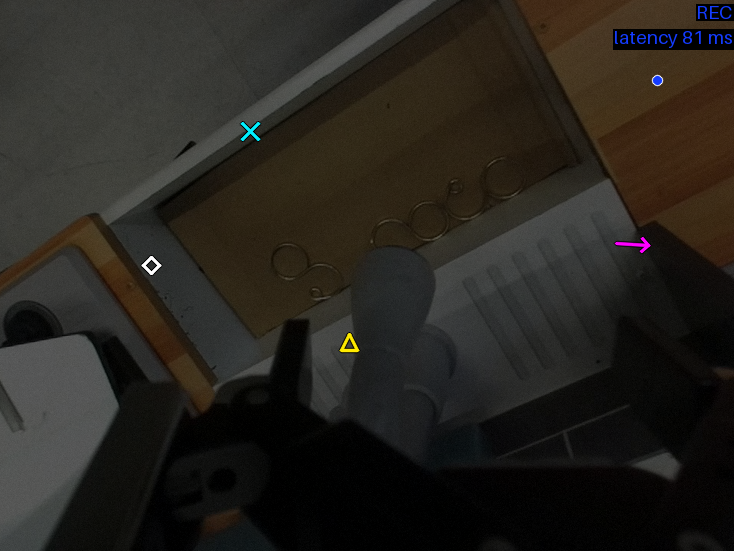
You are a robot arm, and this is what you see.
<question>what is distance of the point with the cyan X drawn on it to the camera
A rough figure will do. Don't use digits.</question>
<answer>thirty-nine centimetres</answer>
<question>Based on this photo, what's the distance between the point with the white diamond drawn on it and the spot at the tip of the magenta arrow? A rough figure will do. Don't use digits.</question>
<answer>thirty-five centimetres</answer>
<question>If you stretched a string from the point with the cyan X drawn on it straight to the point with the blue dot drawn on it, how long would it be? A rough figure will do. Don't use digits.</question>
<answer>twenty-six centimetres</answer>
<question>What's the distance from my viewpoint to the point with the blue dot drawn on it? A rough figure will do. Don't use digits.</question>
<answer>thirty-two centimetres</answer>
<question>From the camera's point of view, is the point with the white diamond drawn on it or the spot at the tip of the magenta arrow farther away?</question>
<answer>the point with the white diamond drawn on it</answer>
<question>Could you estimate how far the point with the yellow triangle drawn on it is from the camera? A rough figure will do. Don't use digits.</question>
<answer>forty-one centimetres</answer>
